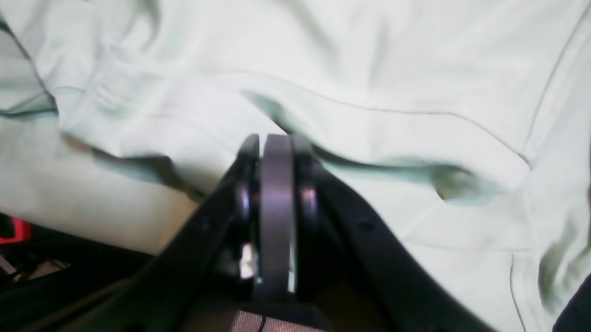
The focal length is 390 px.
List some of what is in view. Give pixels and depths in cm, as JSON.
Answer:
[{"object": "shirt", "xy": [325, 44], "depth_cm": 21.2}]

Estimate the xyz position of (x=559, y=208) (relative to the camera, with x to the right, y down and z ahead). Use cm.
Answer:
(14.2, 2.3, 21.3)

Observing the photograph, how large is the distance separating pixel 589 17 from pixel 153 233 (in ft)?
0.845

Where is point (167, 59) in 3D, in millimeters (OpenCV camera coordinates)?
(-67, -55, 207)

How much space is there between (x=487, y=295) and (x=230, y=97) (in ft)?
0.559

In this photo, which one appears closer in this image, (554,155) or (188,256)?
(188,256)

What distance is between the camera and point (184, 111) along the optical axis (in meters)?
0.195

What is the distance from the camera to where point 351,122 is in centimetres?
20.4

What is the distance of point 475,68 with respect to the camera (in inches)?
8.38

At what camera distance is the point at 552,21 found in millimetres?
214

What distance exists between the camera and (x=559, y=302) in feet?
0.692

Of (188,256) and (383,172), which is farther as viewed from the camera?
(383,172)

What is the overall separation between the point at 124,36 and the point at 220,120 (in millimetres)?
72

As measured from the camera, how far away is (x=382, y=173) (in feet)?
0.679

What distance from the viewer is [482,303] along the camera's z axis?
0.205m

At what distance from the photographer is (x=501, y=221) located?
21.0 centimetres

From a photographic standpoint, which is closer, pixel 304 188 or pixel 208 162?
pixel 304 188

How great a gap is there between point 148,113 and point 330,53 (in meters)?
0.099
